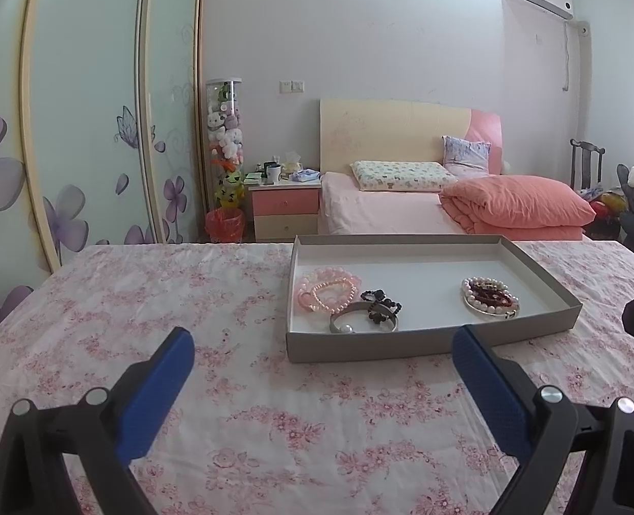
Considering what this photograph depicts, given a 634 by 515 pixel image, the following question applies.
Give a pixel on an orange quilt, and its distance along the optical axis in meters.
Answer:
(514,209), 1.111 meters

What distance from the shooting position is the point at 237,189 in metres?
2.058

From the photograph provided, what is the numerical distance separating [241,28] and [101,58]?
130.8 cm

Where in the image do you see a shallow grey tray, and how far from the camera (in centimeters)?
(428, 344), 25.8 centimeters

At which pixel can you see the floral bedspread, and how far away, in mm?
(275,446), 189 mm

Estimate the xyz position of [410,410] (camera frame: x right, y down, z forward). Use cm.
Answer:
(7.1, 11.9, 21.5)

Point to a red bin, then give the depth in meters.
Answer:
(224,225), 1.919 meters

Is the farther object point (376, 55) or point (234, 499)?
point (376, 55)

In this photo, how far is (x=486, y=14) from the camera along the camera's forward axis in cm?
170.9

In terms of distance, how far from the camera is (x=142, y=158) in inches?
51.56

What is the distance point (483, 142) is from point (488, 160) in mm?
152

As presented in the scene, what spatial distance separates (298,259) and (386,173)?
1.610 meters

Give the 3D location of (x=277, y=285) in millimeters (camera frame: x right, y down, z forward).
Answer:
(-49, 35, 384)

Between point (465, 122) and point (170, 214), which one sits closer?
point (170, 214)

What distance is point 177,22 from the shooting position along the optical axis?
138.7 cm

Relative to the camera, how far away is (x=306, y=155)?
2223 mm

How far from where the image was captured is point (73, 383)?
21.1 cm

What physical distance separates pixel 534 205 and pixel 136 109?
6.116 feet

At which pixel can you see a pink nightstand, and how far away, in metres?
(285,209), 2.023 metres

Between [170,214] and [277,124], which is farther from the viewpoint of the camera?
[277,124]

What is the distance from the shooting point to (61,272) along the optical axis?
394 mm

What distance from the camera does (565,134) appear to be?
2184 mm
